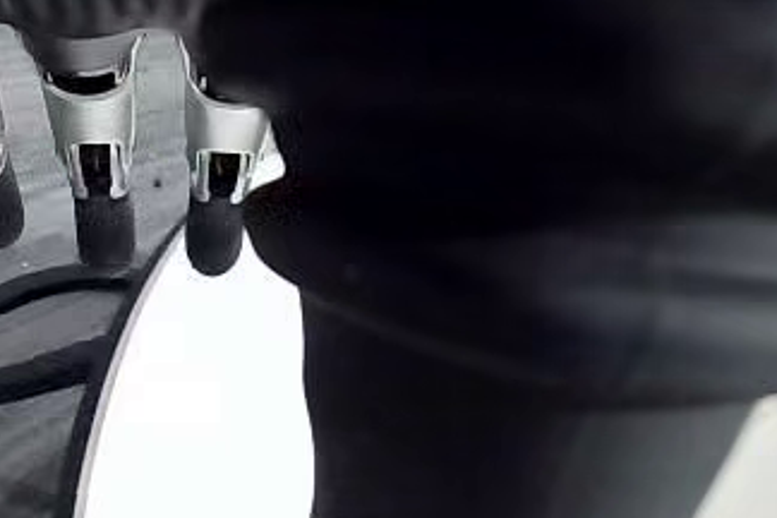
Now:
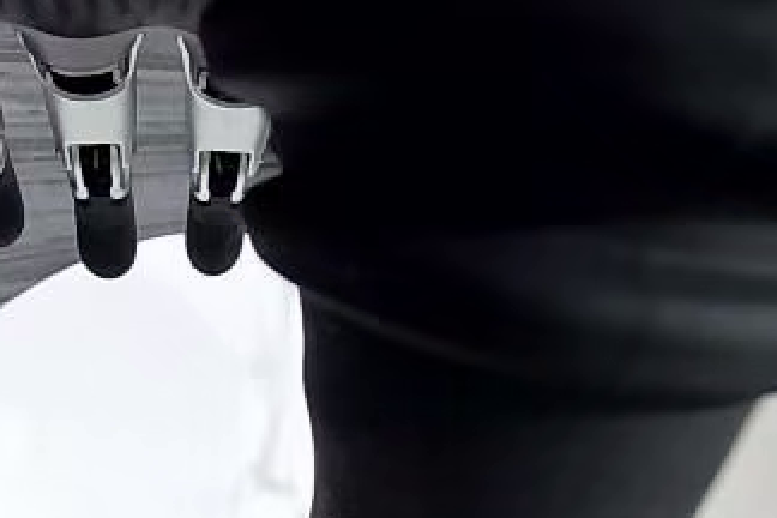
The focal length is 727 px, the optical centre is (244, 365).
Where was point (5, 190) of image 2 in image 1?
on the gripper
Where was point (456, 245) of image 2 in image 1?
on the gripper
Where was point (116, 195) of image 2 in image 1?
on the gripper
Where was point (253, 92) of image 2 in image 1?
on the gripper
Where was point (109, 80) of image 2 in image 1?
on the gripper
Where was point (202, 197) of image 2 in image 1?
on the gripper
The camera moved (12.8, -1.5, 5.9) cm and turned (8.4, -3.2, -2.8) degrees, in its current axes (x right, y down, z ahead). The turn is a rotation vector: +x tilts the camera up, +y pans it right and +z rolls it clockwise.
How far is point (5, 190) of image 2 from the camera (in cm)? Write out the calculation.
Match in image 1: it moves with the camera, so can't triangulate
Estimated depth ≈ 16.7 cm
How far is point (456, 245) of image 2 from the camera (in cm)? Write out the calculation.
Match in image 1: it moves with the camera, so can't triangulate
Estimated depth ≈ 5.8 cm
